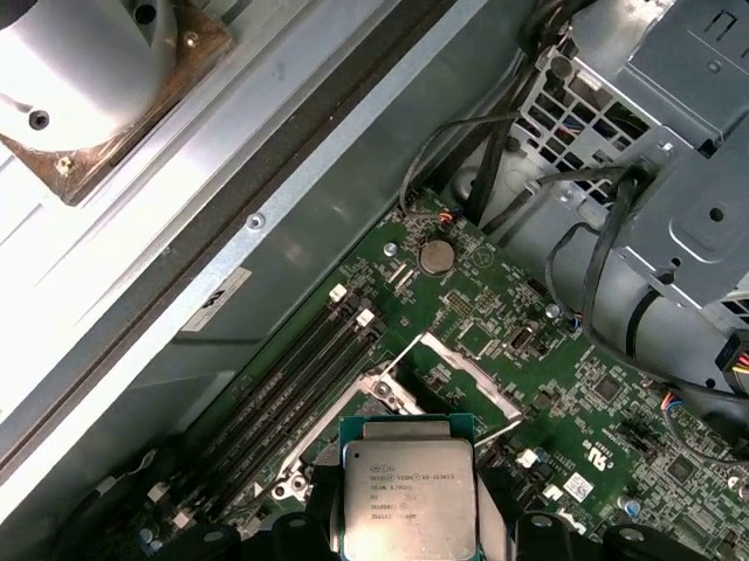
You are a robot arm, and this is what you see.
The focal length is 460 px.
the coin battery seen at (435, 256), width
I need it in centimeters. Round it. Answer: 2 cm
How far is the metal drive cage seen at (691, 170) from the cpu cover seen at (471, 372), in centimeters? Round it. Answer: 14 cm
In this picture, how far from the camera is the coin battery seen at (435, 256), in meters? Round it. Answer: 0.27 m
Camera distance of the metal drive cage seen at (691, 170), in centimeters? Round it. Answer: 19 cm
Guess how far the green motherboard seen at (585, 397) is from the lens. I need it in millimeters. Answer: 262 mm
